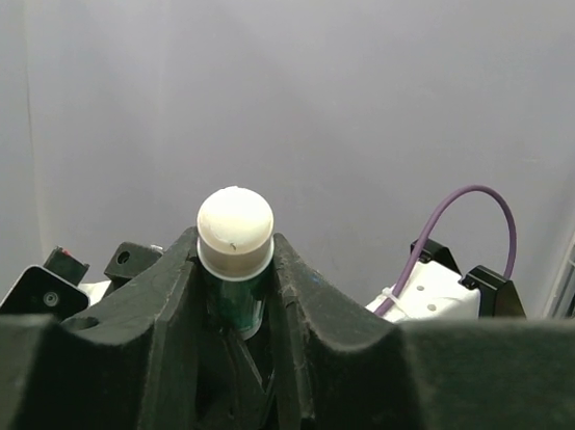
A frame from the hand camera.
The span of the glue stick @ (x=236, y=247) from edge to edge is 0.7 inches.
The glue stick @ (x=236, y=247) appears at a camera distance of 4.2 inches.
